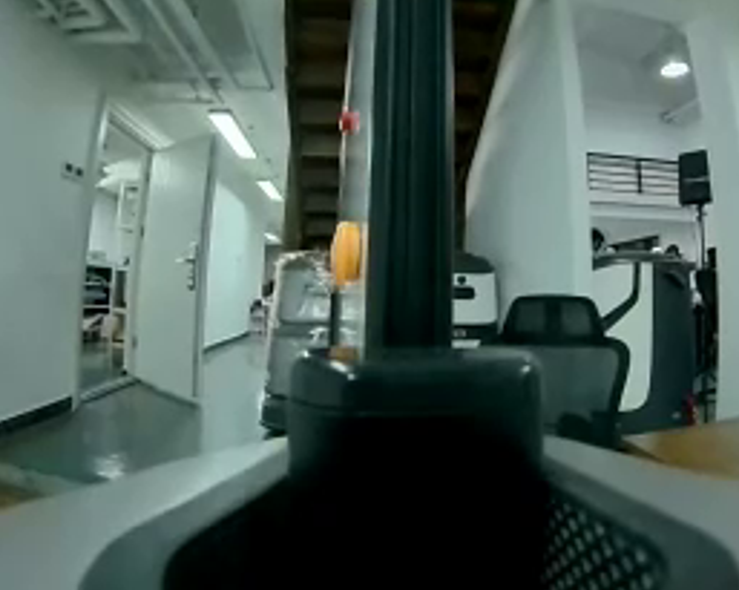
(1) How far away does the surface at (x=493, y=309) sit from the point where this was shot, in m?
Solution: ~2.42m.
(2) How much distance separates the camera from the surface at (x=628, y=424), in m?
Solution: ~2.03m.
(3) How far into the scene is the surface at (x=84, y=401), counting from the camera, in m?
Solution: ~2.96m.
(4) what depth is the surface at (x=30, y=182) at
(in m)
Solution: ~2.13m.
